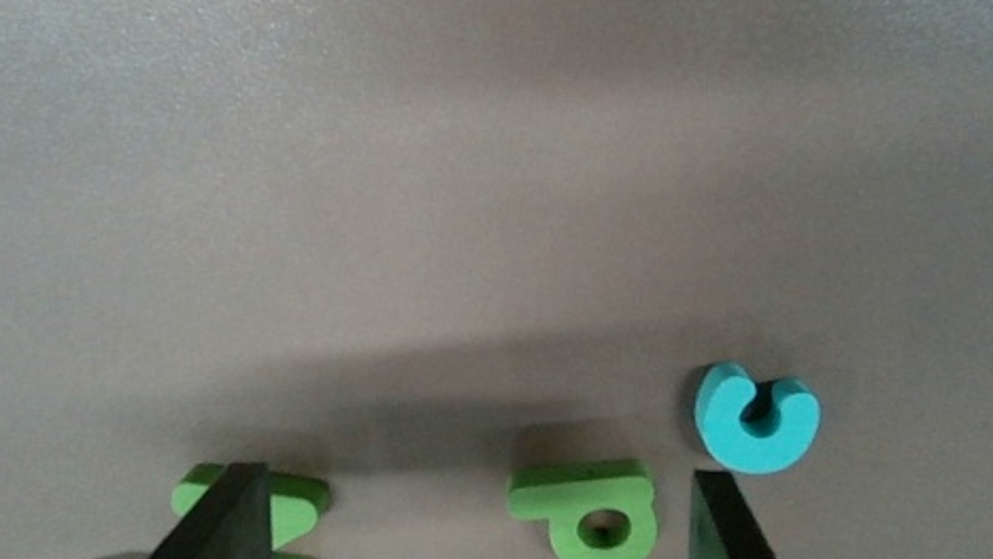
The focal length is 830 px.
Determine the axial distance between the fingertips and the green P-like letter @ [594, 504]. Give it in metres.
0.015 metres
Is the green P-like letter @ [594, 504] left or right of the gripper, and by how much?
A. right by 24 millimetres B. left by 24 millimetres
A
